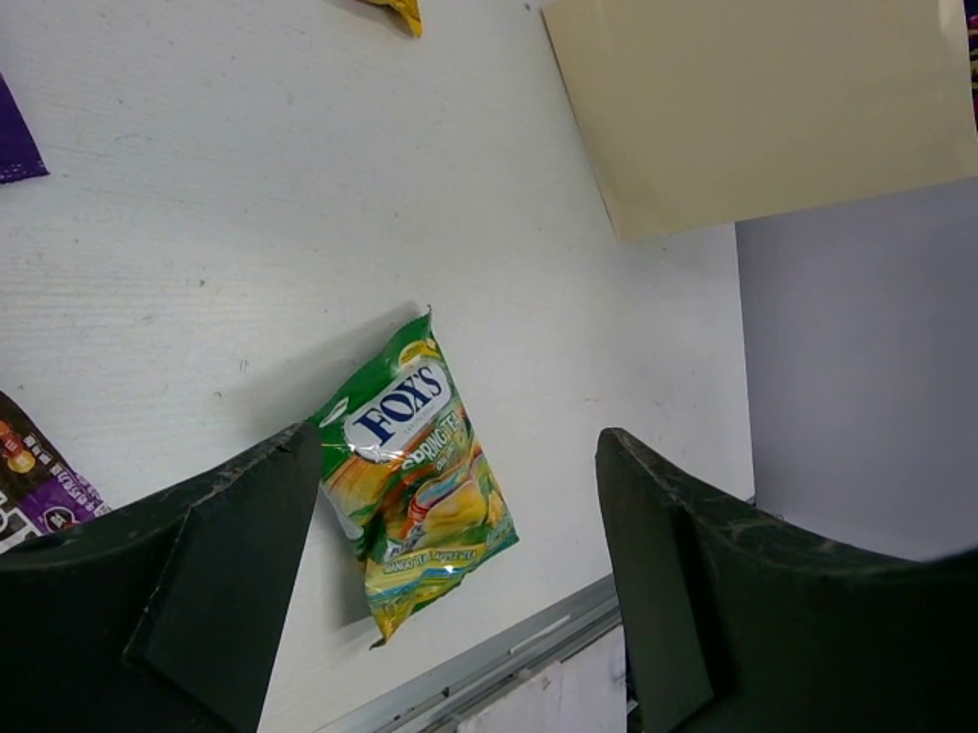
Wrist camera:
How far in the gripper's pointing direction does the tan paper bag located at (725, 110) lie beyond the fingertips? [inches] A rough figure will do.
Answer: Roughly 14 inches ahead of the tips.
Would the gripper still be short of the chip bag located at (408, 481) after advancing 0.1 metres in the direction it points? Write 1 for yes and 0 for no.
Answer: 0
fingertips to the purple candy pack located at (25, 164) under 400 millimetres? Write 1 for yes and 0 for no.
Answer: 1
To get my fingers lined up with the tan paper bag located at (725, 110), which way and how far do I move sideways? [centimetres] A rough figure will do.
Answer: Best guess: 18 centimetres to the right.
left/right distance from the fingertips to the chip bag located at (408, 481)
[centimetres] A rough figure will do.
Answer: Best guess: 3 centimetres to the left.
